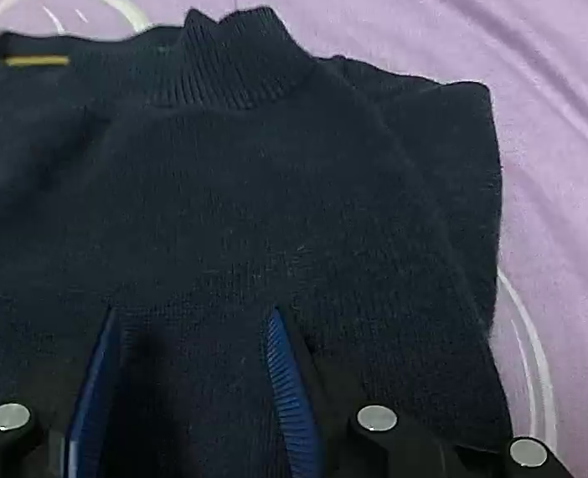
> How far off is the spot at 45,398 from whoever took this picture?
About 0.080 meters.
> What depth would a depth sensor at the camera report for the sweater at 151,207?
About 0.163 meters.
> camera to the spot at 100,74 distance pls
About 0.225 meters.
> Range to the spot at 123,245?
About 0.154 meters.
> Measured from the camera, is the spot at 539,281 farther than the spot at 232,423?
Yes.
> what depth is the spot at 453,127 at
About 0.186 meters.
